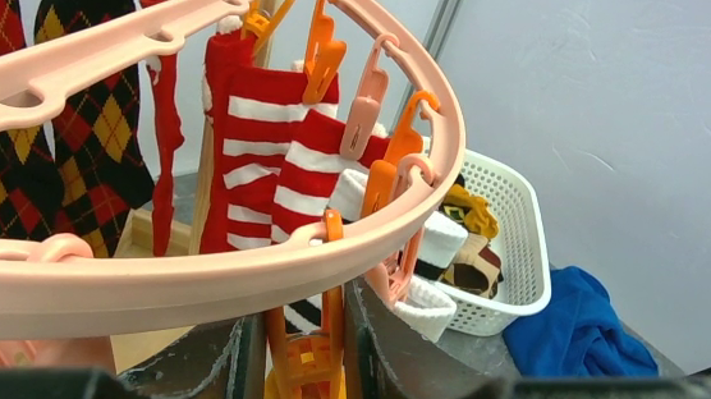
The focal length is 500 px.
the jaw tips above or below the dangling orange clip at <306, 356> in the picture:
above
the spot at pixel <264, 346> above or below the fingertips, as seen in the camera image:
below
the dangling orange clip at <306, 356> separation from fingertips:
0.022 m
